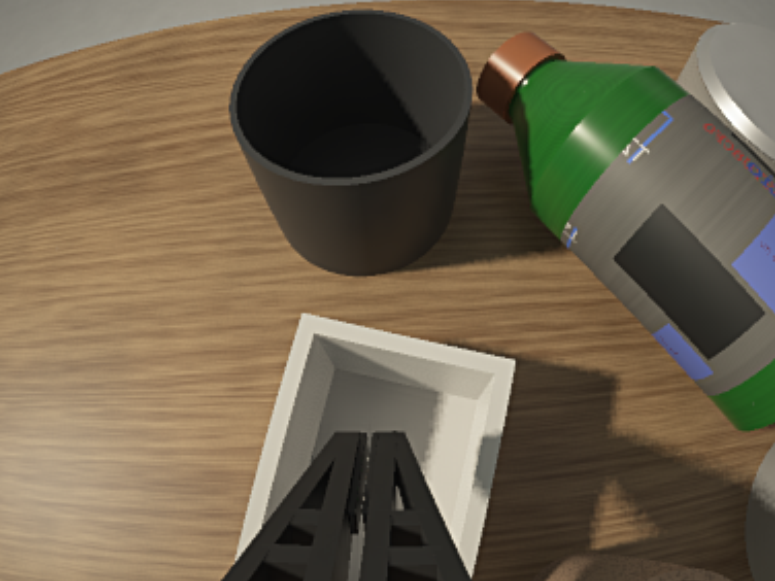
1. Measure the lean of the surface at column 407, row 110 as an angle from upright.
2 deg
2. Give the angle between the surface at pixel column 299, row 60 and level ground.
90 deg
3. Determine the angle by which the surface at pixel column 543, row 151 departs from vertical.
19 deg
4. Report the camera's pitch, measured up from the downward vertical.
22 deg
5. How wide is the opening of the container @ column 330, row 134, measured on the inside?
6.1 centimeters
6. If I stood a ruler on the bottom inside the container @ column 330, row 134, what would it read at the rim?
5.2 centimeters
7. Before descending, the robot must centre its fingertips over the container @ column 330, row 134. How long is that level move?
9.1 centimeters
